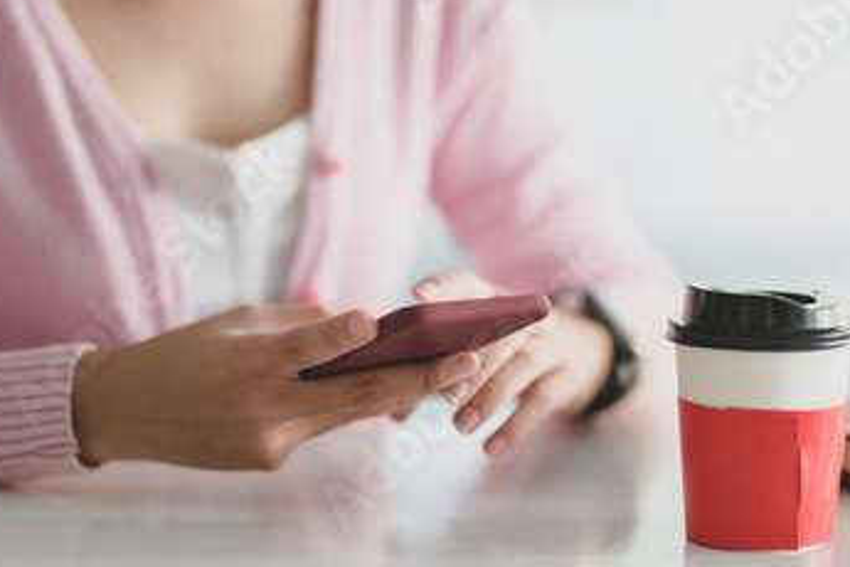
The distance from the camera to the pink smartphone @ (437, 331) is 867mm.
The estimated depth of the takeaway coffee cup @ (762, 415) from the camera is 860mm.
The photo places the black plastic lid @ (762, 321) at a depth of 849mm.
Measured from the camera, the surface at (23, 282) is 1192mm away.
